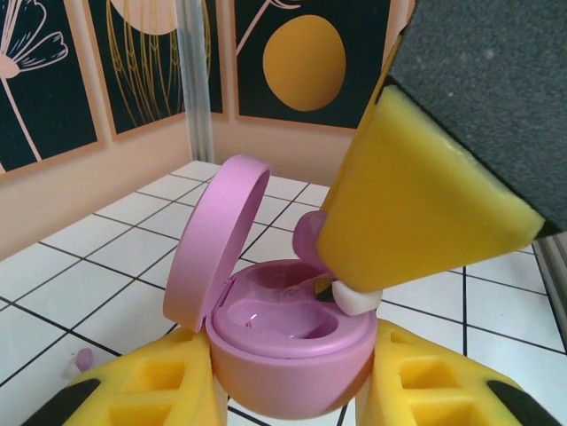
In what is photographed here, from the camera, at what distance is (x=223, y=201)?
6.4cm

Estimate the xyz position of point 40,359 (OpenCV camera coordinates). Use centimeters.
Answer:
(-24.4, 14.6, 35.1)

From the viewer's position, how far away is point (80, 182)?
0.596m

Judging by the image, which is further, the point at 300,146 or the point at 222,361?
the point at 300,146

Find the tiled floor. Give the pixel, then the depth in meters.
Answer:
(107,257), 0.502 meters

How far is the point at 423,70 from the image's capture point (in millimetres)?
55

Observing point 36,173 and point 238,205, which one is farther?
point 36,173

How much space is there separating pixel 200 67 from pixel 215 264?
2.642ft

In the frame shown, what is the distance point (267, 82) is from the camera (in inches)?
29.48

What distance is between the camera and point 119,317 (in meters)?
0.404

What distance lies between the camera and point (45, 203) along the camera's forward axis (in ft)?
1.790

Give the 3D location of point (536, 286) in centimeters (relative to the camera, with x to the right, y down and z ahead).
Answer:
(34.0, 9.5, 46.3)

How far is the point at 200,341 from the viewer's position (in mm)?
75

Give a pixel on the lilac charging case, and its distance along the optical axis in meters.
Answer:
[267,333], 0.070 meters

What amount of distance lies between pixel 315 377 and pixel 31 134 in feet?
1.953

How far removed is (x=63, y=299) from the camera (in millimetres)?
427

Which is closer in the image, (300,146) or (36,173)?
(36,173)

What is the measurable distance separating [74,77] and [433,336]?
630 millimetres

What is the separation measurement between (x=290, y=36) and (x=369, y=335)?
0.723 metres
